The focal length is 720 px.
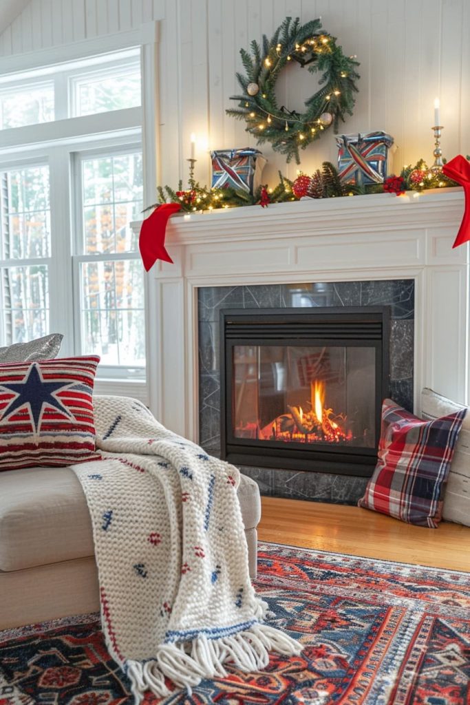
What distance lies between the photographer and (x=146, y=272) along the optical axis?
4.08m

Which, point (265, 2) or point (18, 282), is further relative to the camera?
point (18, 282)

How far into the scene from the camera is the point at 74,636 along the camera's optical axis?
2.07 metres

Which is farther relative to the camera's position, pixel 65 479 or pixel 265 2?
pixel 265 2

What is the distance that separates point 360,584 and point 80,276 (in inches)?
114

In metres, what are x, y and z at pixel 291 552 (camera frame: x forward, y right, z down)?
(2.76, 0.22, 0.77)

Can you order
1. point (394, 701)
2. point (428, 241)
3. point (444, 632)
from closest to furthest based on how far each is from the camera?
1. point (394, 701)
2. point (444, 632)
3. point (428, 241)

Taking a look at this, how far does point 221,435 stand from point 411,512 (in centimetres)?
119

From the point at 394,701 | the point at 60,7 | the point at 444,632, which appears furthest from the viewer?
the point at 60,7

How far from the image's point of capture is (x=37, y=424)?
90.6 inches

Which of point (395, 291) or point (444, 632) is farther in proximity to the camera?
point (395, 291)

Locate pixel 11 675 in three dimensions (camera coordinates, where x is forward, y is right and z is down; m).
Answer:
(1.84, -0.57, 0.83)

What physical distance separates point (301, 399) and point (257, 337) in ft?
1.32

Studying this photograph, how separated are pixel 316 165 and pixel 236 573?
7.52 feet

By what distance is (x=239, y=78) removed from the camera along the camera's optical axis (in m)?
3.76

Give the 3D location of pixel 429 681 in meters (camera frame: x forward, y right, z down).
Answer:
(1.77, 0.48, 0.81)

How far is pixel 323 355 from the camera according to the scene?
367cm

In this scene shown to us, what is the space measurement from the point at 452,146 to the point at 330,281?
2.77ft

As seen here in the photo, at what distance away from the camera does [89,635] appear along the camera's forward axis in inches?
81.9

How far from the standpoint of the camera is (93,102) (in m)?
4.52

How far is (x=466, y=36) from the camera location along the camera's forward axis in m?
3.33

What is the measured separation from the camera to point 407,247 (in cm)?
337

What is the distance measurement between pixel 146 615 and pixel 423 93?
270 centimetres
